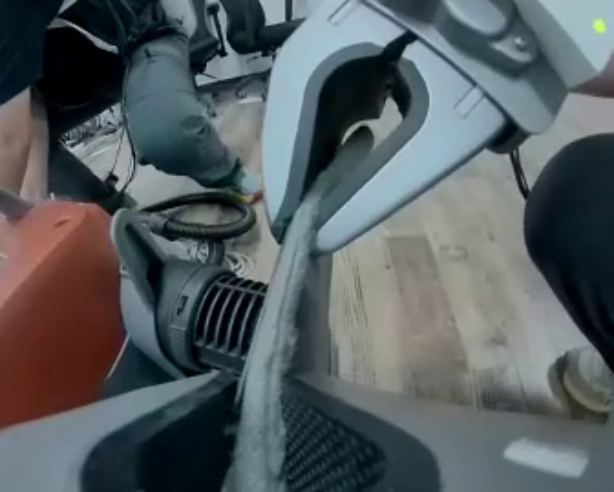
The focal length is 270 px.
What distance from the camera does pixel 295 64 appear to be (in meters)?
0.112

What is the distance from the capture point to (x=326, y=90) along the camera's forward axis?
0.392 feet

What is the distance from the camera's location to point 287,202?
0.125 m

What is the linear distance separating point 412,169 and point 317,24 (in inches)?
3.10

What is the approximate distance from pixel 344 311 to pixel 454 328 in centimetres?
21.9

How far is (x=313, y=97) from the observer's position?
0.115 meters

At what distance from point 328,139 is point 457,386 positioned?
49.1cm

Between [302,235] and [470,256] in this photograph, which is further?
[470,256]

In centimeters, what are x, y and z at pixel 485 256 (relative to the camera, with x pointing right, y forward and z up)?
(42.6, 62.8, -2.7)

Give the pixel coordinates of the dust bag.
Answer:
[276,328]

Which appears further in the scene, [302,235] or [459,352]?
[459,352]

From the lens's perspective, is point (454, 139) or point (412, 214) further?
point (412, 214)

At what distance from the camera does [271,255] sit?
0.688 meters

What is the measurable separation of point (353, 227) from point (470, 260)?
62.6 cm

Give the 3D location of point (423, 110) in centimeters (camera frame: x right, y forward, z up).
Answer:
(4.9, 10.5, 5.4)

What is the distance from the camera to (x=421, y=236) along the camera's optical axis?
2.296 ft

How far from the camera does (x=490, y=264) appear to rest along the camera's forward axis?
2.005 ft

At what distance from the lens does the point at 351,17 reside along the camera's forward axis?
0.103 meters
